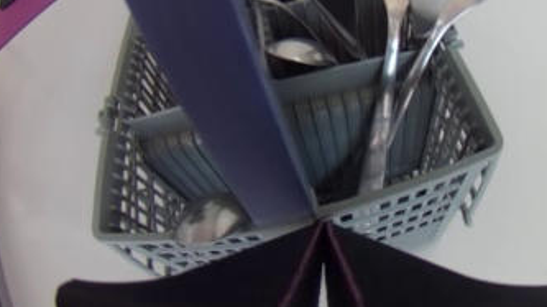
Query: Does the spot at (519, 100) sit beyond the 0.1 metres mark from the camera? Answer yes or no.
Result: Yes.
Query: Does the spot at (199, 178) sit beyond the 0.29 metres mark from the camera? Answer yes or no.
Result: No.
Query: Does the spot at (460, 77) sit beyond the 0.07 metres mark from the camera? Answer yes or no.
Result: Yes.
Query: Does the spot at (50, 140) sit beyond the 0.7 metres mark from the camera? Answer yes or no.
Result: No.
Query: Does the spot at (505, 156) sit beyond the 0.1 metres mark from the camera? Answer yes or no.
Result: Yes.
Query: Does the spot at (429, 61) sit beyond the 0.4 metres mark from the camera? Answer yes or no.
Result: No.
